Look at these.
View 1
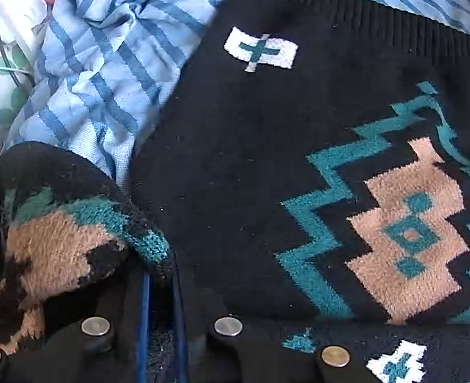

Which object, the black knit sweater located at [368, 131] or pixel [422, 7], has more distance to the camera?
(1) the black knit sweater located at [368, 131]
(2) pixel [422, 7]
(2) pixel [422, 7]
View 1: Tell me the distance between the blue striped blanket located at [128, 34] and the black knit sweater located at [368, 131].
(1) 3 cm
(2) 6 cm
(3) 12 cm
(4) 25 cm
(4) 25 cm
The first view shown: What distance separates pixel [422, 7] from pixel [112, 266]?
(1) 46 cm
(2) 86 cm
(1) 46 cm
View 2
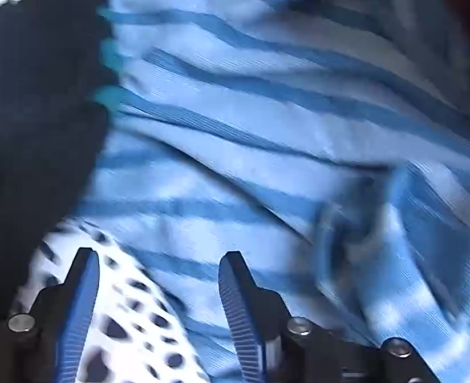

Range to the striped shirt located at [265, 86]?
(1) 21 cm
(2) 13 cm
(1) 21 cm
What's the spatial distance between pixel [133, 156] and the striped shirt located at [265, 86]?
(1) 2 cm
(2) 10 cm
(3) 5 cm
(2) 10 cm
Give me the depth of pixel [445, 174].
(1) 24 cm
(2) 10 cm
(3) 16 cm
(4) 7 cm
(3) 16 cm
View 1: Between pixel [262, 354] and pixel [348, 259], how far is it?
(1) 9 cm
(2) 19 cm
(2) 19 cm
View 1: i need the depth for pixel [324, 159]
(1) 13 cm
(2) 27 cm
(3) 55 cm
(2) 27 cm
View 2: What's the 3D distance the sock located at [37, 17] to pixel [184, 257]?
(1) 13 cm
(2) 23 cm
(2) 23 cm
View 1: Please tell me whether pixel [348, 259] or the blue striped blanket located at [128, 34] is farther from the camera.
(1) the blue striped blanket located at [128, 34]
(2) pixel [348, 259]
(1) the blue striped blanket located at [128, 34]
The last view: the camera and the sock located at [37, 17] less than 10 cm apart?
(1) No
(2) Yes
(1) No
